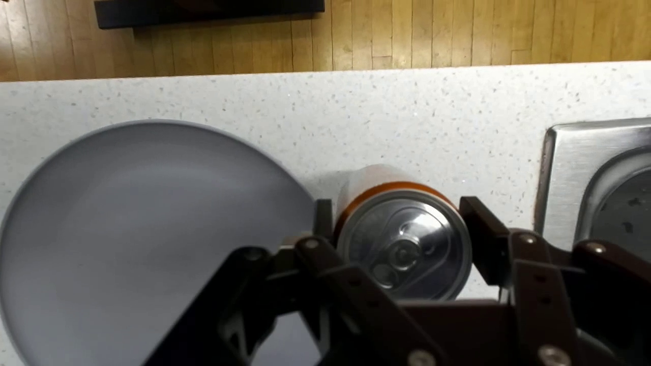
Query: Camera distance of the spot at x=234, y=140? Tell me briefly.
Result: Approximately 26.2 centimeters.
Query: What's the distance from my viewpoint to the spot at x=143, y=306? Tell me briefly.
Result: It's roughly 29.8 centimeters from the lens.
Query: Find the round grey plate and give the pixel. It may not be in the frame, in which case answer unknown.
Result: x=152, y=229
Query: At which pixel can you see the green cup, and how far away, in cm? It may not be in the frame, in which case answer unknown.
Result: unknown
